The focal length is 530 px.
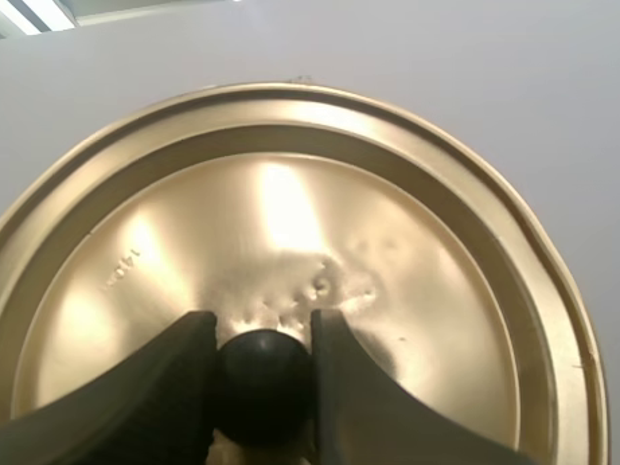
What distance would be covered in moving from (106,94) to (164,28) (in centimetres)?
6.1

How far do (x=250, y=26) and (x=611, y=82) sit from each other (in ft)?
0.872

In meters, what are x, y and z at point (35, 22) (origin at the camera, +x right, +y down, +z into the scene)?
(-1.411, -1.084, 2.637)

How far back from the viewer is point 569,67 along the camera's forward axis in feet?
1.219

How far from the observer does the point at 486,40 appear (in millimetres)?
369

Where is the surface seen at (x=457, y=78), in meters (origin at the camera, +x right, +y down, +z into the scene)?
(0.105, -0.109, 0.362)

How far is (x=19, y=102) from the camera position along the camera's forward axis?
1.090 feet

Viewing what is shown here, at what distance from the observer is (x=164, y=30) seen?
351mm

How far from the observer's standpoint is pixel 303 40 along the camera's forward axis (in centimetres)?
35.7

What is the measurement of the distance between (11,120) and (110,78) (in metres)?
0.067

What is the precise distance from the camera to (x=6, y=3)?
7.908 ft

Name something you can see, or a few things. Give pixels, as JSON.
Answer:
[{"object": "golden metal lid", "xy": [284, 204]}]

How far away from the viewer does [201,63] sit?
34.8cm

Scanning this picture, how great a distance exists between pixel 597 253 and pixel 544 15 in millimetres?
181

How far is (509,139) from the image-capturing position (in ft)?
1.190
